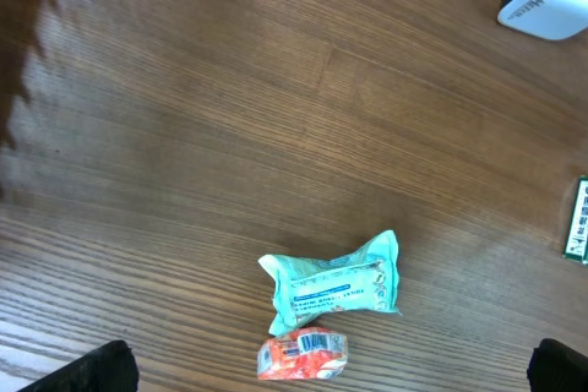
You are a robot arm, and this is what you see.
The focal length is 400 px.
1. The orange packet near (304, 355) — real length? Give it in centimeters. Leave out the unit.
7.5
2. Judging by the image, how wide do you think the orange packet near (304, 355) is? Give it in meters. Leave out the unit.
0.041
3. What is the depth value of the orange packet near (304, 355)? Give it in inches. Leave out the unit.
13.0
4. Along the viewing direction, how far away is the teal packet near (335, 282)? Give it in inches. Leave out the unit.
13.1
